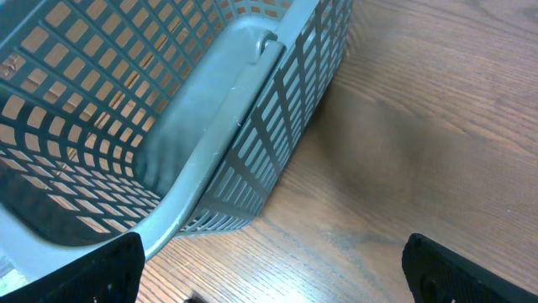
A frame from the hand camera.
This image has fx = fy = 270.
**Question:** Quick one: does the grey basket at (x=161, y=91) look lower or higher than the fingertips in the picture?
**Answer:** higher

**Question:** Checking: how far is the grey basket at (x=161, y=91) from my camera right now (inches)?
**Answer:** 17.4 inches

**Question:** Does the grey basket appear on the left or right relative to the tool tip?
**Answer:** left

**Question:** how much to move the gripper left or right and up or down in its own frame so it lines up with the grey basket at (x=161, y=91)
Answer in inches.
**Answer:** left by 7.0 inches, then down by 1.4 inches

